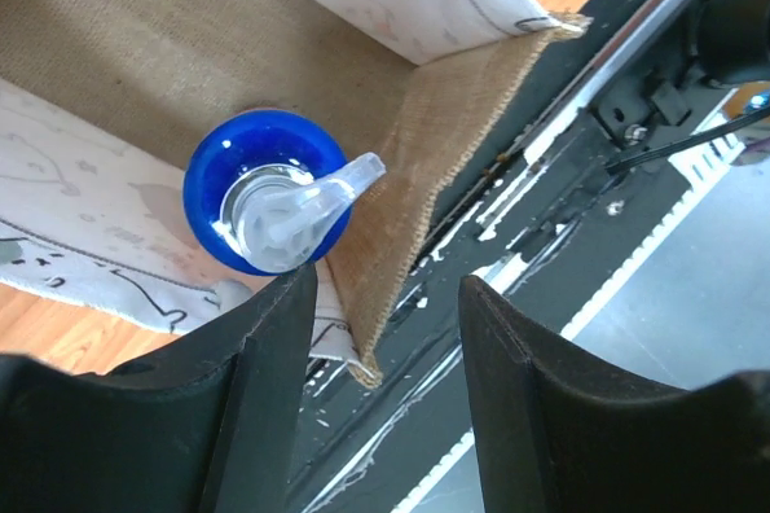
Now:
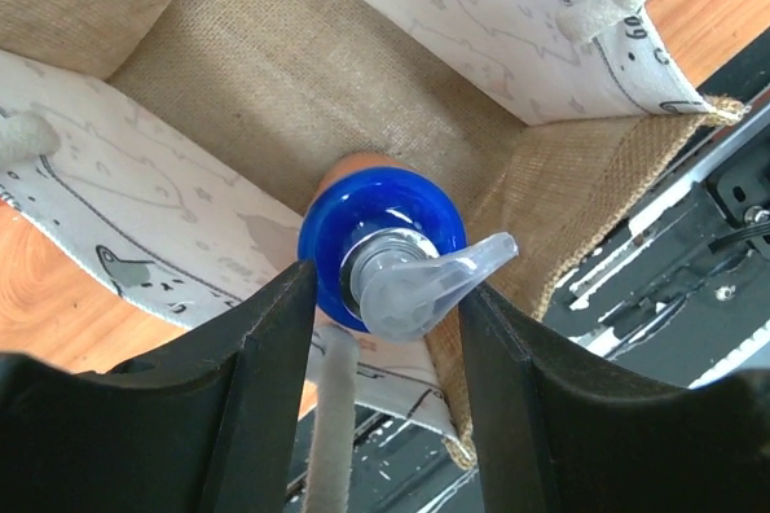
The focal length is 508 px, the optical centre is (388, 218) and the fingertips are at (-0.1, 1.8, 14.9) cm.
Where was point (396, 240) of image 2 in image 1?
[273, 176]
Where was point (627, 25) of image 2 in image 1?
out of view
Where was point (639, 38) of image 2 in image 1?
out of view
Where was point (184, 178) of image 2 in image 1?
[62, 151]
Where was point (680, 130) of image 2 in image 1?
[532, 46]
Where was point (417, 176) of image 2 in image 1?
[299, 118]
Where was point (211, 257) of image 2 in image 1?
[97, 228]
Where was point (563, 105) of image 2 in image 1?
[440, 39]
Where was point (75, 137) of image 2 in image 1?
out of view
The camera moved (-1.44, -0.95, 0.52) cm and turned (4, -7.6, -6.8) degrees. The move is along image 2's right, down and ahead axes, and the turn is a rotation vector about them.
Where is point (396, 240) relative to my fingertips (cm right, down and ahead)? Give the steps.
Match in image 1: (273, 176)
Lens distortion: small
Corrected for the turn = (273, 176) rotated by (-4, 7.6, 6.8) degrees = (346, 203)
Parallax in x = 346 - 396 = -50 px
Pixels from centre = 346 - 388 = -42 px
Depth = (focal length * move right - pixels from centre * move ahead) / parallax = (508 * (-1.44) - (-42) * 0.52) / (-50) = (-731.52 - (-21.84)) / (-50) = -709.68 / (-50) = 14.2 cm
Right of the camera = (x - centre x) * depth / focal length = (396 - 388) * 14.2 / 508 = 0.2 cm
Down from the camera = (y - centre y) * depth / focal length = (240 - 218) * 14.2 / 508 = 0.6 cm
From the fingertips = (right, down, depth) - fingertips = (0.2, 0.6, 14.2) - (-0.1, 1.8, 14.9) = (0.3, -1.2, -0.7) cm
Would closing now pinch that exact spot? maybe
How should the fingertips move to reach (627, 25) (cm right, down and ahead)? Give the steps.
Match in image 1: out of view, so can't triangulate
Estimated depth: about 14.0 cm
Right of the camera = (x - centre x) * depth / focal length = (627 - 388) * 14.0 / 508 = 6.6 cm
Down from the camera = (y - centre y) * depth / focal length = (25 - 218) * 14.0 / 508 = -5.3 cm
From the fingertips = (right, down, depth) - fingertips = (6.6, -5.3, 14.0) - (-0.1, 1.8, 14.9) = (6.7, -7.1, -0.9) cm
Would closing now pinch that exact spot? no
